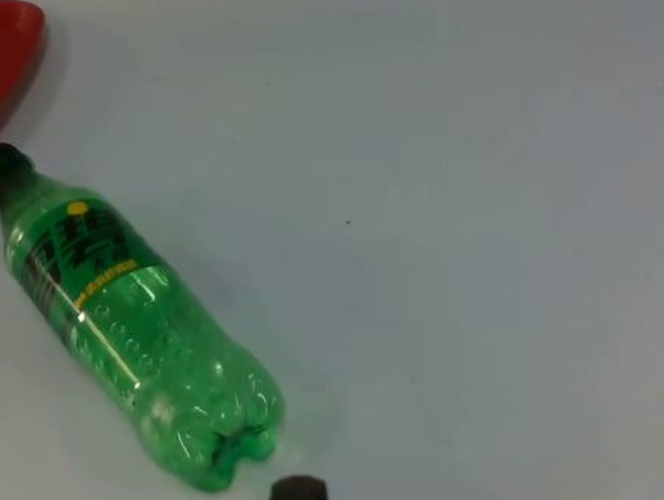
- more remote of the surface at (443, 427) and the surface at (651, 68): The surface at (651, 68).
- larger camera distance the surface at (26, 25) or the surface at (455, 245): The surface at (26, 25).
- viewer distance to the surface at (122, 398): 17 inches.
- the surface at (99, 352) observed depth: 17 inches.
